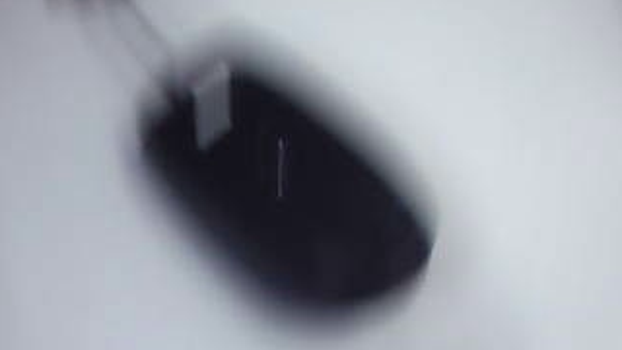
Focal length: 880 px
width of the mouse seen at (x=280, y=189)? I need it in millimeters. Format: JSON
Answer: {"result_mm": 55}
